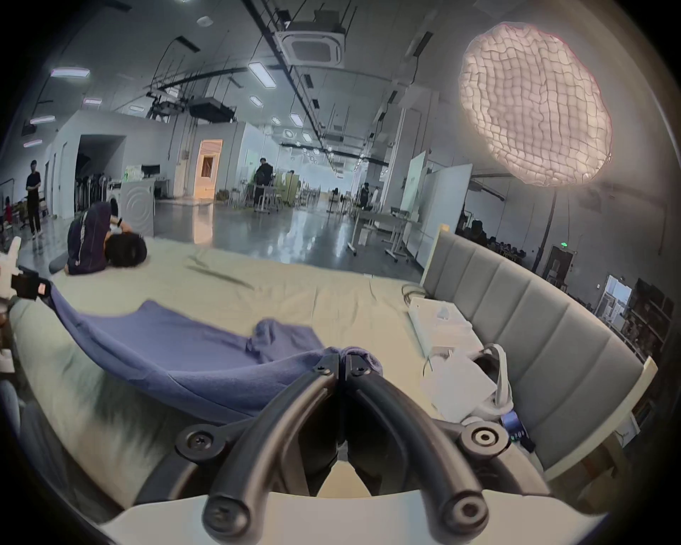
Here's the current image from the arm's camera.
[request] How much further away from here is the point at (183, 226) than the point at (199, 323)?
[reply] 249.1 centimetres behind.
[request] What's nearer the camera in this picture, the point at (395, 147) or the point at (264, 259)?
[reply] The point at (264, 259), it seems.
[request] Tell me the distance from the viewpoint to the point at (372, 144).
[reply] 626.9 centimetres or so.
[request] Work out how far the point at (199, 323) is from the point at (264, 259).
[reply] Around 57.8 centimetres.
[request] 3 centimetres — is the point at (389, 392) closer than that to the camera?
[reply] no
